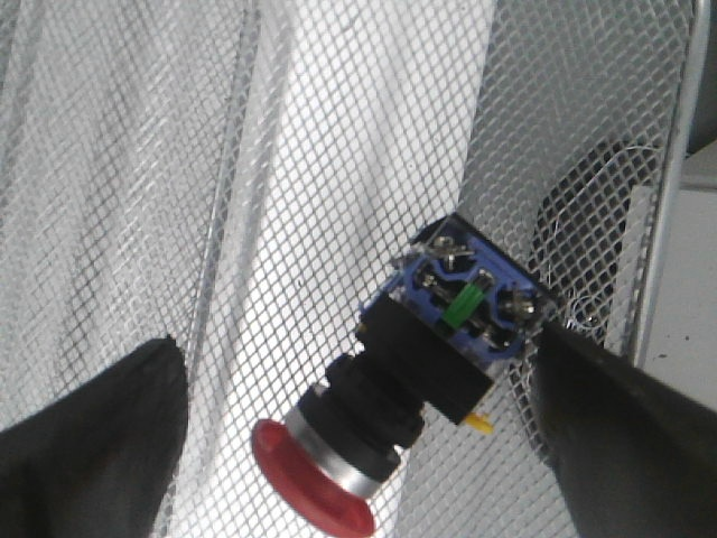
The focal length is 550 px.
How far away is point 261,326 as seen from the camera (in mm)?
246

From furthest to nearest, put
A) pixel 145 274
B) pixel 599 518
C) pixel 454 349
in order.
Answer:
pixel 145 274 → pixel 454 349 → pixel 599 518

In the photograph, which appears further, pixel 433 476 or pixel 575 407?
pixel 433 476

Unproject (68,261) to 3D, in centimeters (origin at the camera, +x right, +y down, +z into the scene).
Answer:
(-12.7, 0.8, 24.2)

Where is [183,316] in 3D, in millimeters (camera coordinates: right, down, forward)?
(-78, 32, 243)

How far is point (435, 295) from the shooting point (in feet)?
0.416

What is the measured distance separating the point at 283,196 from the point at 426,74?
0.082 metres

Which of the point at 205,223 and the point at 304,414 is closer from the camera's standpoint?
the point at 304,414

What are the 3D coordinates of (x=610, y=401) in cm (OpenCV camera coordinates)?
(3.8, 2.4, 8.4)

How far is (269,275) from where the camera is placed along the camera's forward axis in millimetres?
246

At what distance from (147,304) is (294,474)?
141 millimetres

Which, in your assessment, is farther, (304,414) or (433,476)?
(433,476)

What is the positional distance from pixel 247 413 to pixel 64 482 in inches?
7.34

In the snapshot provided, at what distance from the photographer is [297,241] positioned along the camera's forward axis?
0.803 ft

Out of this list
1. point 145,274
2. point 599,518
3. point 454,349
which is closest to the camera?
point 599,518

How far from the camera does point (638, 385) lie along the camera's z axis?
0.266 feet

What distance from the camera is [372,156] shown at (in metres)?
0.243

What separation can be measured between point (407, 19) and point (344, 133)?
5.7 centimetres

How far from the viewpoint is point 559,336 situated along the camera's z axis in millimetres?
101

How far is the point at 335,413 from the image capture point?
128 millimetres

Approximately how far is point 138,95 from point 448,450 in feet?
0.672

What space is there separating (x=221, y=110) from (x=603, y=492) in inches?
8.33

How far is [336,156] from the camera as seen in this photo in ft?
0.799
